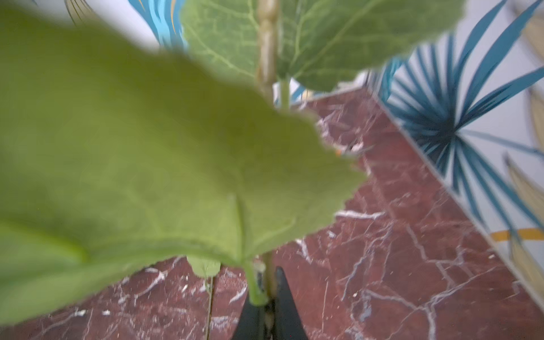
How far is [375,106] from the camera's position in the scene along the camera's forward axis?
0.50 metres

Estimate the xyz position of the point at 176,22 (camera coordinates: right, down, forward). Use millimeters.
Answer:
(-199, -299, 422)

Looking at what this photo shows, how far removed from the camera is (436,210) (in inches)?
13.16

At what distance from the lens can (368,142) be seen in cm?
44.0

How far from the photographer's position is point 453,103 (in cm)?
35.7

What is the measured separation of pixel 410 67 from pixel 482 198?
290 millimetres

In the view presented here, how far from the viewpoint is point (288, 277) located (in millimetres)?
316

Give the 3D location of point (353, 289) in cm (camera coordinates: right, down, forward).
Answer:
(13.2, 17.5, 29.3)

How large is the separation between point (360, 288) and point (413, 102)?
41.0 centimetres

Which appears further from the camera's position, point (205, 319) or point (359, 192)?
point (359, 192)

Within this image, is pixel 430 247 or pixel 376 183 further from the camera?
pixel 376 183

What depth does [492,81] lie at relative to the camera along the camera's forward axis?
0.946 ft

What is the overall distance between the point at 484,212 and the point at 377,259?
8.82 inches

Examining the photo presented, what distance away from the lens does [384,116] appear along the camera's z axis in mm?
474

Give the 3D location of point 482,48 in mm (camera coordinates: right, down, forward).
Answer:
(331, -170, 293)

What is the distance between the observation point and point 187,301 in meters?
0.32

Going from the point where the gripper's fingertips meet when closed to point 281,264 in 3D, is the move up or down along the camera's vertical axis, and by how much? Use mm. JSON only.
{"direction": "down", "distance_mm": 105}

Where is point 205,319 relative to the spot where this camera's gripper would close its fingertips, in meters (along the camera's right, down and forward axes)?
(-0.098, 0.176, 0.209)

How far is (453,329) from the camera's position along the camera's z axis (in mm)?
251

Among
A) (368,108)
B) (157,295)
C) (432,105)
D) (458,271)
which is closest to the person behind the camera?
(458,271)

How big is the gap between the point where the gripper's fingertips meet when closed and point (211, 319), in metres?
0.29

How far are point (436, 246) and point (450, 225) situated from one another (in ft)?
0.15

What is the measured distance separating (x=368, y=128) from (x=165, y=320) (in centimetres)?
54.5

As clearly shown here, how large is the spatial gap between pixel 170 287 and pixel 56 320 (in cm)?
21.5

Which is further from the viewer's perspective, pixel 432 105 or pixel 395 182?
pixel 432 105

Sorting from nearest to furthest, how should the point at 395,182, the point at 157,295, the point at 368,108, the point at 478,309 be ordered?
the point at 478,309
the point at 157,295
the point at 395,182
the point at 368,108

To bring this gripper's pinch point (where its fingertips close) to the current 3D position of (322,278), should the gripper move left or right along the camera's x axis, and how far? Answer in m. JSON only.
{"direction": "right", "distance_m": 0.089}
